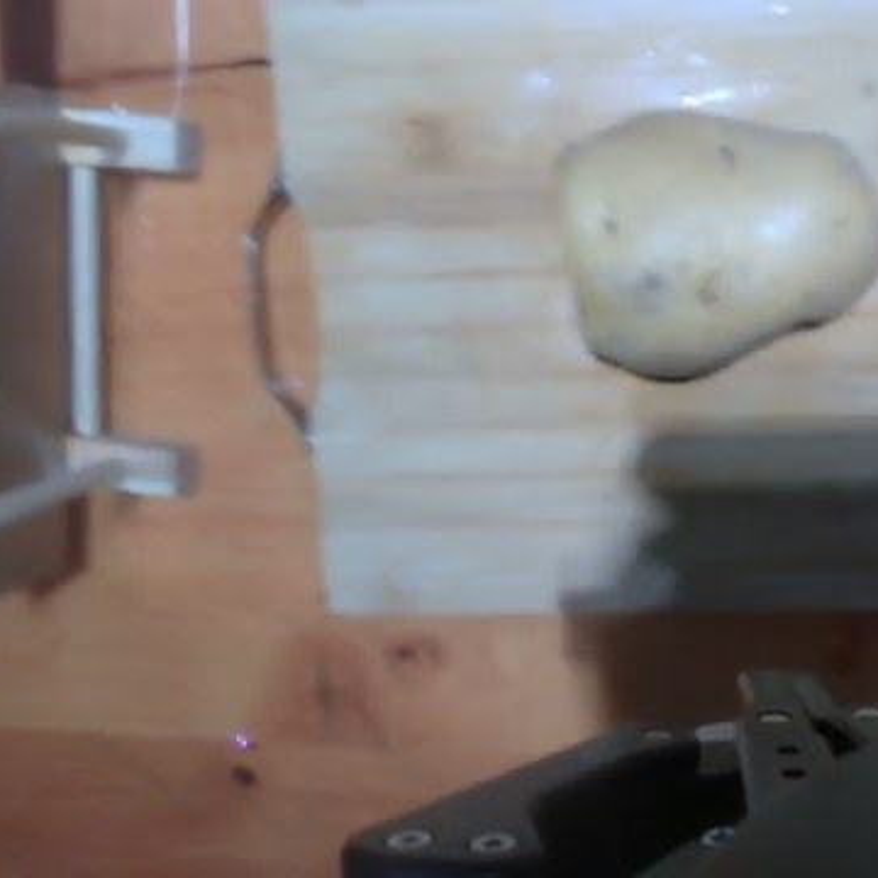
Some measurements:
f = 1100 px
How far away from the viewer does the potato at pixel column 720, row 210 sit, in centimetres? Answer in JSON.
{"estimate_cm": 34.0}

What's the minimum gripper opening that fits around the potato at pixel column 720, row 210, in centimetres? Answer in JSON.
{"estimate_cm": 9.6}

